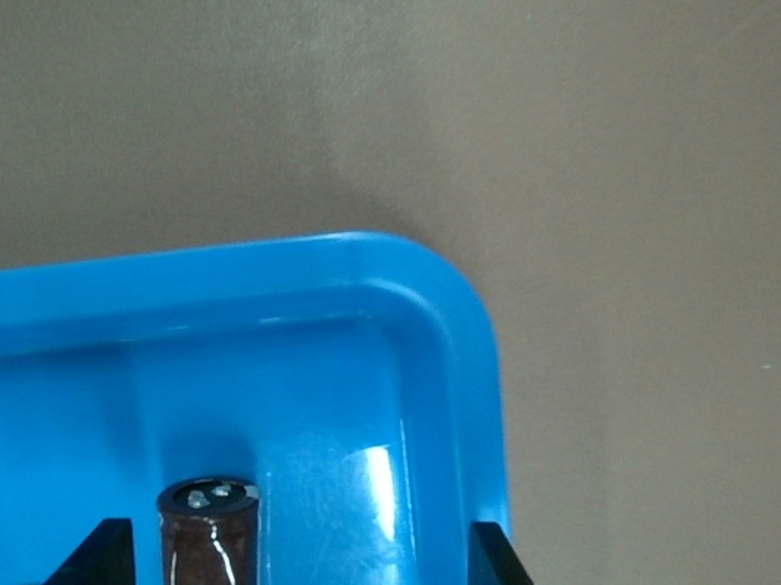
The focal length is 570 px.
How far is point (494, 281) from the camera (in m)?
0.178
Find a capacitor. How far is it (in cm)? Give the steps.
Pixel: (211, 581)
Endpoints: (166, 581), (257, 580)
Span in pixels = sqrt((257 - 166)^2 + (581 - 580)^2) = 91 px
Physical span: about 2.6 cm
Distance from the camera = focal length * physical span / span in pixels = 570 * 2.6 / 91 = 16.3 cm
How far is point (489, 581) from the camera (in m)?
0.129
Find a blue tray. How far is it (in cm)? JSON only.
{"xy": [303, 250], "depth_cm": 14.4}
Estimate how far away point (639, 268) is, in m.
0.179
